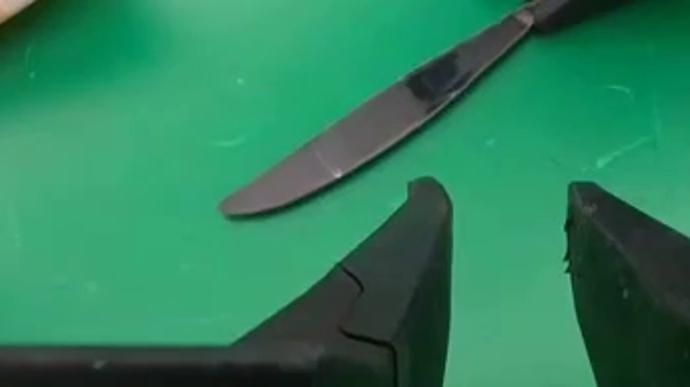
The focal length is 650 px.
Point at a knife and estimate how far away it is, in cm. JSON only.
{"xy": [408, 105], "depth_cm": 21.9}
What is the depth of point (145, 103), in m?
0.223
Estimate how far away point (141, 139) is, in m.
0.215
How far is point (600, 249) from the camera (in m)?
0.085
